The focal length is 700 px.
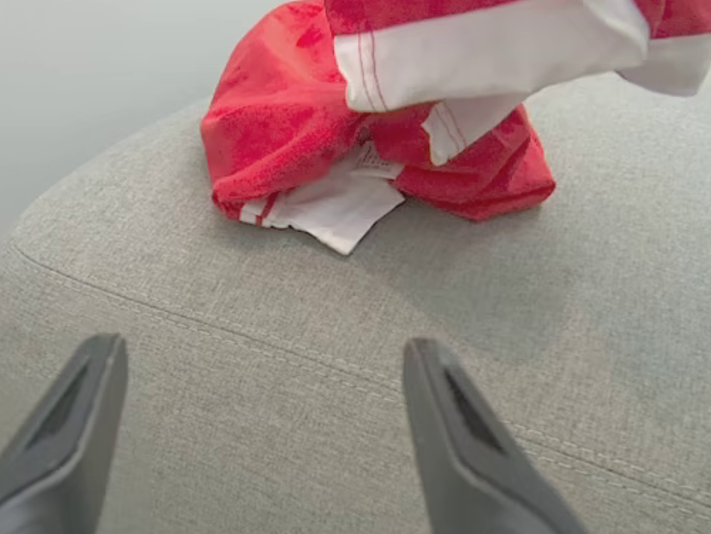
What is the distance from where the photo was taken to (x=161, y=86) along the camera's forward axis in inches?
37.31

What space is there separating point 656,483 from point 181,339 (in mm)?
218

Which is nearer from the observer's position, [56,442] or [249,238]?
[56,442]

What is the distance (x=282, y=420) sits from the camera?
1.036ft

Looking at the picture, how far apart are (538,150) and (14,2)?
1.779 feet

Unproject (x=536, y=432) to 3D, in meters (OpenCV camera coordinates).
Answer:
(0.077, 0.070, 0.301)

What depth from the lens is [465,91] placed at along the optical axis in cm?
30.2

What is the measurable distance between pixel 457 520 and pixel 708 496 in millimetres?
233

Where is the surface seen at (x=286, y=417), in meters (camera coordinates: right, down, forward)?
(-0.031, 0.070, 0.316)

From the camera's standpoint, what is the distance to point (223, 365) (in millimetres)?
325

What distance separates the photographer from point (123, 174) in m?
0.424

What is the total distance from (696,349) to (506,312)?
0.084 metres

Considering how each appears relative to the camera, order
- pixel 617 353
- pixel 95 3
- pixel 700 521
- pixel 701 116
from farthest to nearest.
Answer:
pixel 95 3 → pixel 701 116 → pixel 617 353 → pixel 700 521

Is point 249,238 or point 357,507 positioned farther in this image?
point 249,238

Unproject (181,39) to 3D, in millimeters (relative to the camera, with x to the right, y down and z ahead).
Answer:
(-235, -307, 958)

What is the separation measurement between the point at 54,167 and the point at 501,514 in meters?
0.800

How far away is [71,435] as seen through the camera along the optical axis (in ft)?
0.288

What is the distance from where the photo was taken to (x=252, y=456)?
0.318m

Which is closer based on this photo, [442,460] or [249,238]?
[442,460]

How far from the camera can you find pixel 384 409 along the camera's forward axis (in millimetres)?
309

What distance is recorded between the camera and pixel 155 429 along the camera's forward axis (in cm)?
33.1

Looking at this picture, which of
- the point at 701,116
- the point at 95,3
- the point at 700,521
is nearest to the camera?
the point at 700,521

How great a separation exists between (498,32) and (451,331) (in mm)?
126
